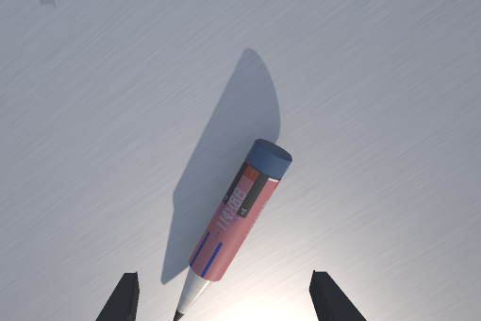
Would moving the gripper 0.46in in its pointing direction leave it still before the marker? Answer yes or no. yes
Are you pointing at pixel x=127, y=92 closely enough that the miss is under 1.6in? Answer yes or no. no
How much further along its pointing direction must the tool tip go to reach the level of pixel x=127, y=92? 2.0in
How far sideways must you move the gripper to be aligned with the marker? right 0.2in
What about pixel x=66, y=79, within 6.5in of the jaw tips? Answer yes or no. yes
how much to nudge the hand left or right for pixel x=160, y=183 left 1.0in
